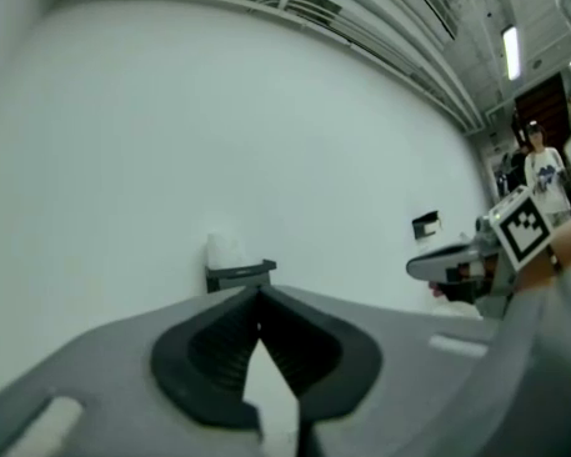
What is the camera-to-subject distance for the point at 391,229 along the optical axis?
3.534 feet

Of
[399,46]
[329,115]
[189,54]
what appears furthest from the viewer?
[399,46]

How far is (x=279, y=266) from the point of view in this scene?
0.701 metres

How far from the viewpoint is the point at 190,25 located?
58.5 centimetres

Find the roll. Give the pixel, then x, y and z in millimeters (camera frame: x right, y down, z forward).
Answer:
(221, 249), at (-205, 72, 597)

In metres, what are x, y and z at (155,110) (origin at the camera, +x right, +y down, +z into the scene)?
(-0.472, -0.429, 0.500)

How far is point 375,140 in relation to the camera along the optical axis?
3.724 feet

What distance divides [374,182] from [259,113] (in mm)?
746

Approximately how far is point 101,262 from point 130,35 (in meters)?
1.076

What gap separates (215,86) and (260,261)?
2.501 feet

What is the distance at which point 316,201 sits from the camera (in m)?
0.819

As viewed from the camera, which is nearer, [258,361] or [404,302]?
[258,361]

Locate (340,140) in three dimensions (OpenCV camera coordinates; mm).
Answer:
(315, -469, 961)

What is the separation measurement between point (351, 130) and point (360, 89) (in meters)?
0.536

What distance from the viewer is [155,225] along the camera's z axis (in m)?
0.492

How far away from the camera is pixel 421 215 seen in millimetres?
1310

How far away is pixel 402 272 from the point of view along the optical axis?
3.608 ft
